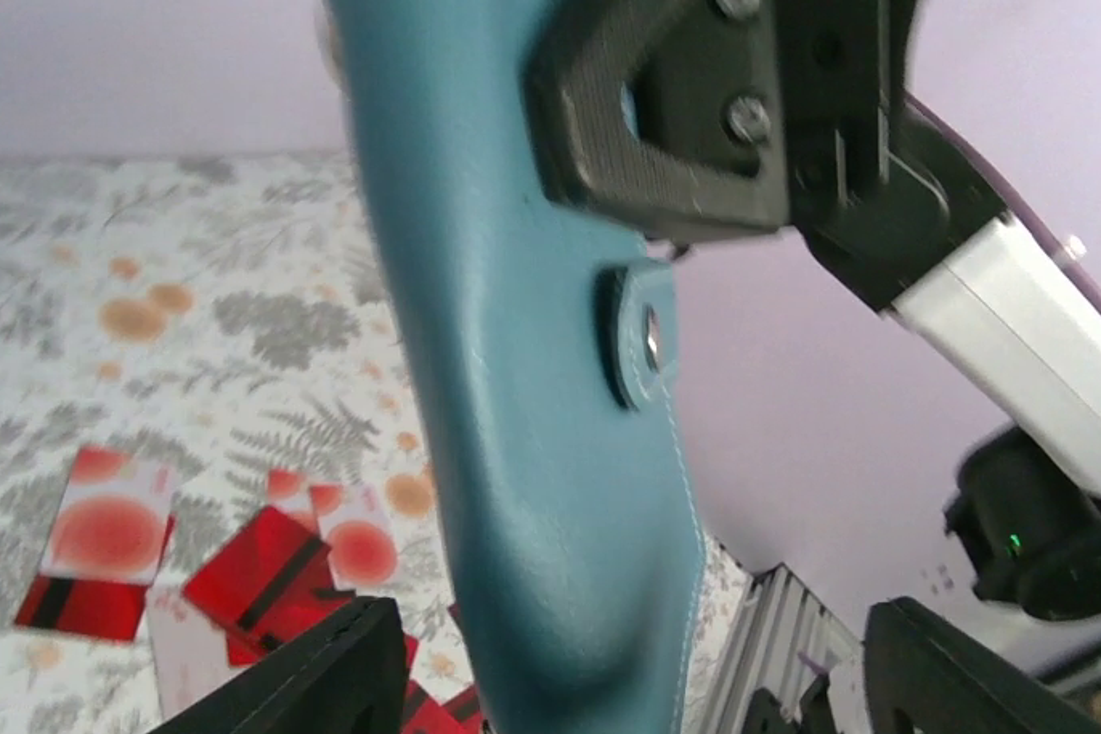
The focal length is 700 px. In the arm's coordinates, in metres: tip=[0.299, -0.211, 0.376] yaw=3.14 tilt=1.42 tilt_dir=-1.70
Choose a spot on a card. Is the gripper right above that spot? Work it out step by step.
Card: at (108, 537)
Spot straight below the gripper: (637, 634)
Gap right in the image ~ -0.101 m
Gap up in the image ~ 0.214 m
Image right, in the arm's axes = (cos(yaw), sin(yaw)) = (cos(3.14), sin(3.14)) = (-1.000, 0.002)
Image up, in the arm's axes = (-sin(yaw), cos(yaw)) = (-0.002, -1.000)
Move = gap right * image right + gap up * image up = -0.101 * (-1.000, 0.002) + 0.214 * (-0.002, -1.000) = (0.101, -0.214) m
New position = tip + move = (0.299, -0.211) + (0.101, -0.214) = (0.400, -0.425) m
Length of the move = sqrt(0.101**2 + (-0.214)**2) = 0.237 m
Lined up (within 0.02 m)? 0.237 >= 0.02, so no
